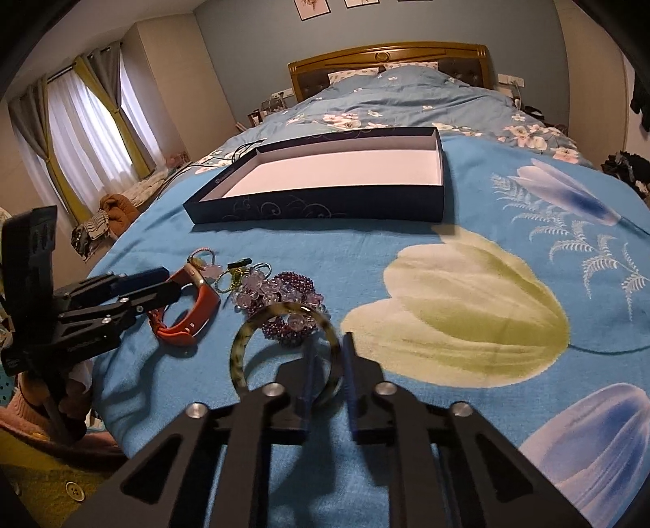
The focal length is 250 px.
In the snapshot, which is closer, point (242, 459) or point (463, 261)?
point (242, 459)

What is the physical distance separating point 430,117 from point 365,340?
1005mm

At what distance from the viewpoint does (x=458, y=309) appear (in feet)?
0.41

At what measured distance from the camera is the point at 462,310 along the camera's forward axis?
0.12 metres

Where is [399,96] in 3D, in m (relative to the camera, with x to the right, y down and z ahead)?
(0.351, -0.887, 0.918)

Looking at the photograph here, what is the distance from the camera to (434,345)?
0.12 m

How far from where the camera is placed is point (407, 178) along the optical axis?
9.32 inches

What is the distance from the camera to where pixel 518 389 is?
0.279ft

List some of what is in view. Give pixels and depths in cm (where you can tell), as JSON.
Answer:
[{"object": "empty dark blue box", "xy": [325, 203], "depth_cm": 20.5}, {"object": "purple bead bracelet", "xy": [280, 297]}, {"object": "orange watch", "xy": [191, 313], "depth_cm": 15.4}, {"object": "wooden headboard", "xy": [386, 61]}, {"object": "mottled green bangle", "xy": [244, 345]}]

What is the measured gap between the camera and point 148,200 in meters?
1.72

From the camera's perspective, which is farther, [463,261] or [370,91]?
[370,91]

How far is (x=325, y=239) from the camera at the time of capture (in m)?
0.20

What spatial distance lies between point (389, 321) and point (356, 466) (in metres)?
0.08

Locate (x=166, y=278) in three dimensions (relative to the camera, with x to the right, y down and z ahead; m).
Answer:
(-0.151, -0.003, 0.202)

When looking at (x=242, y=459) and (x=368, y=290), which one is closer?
(x=242, y=459)

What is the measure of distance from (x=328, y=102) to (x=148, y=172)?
206.9 centimetres

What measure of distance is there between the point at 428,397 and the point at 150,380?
18.4 centimetres

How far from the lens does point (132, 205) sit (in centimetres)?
153.0
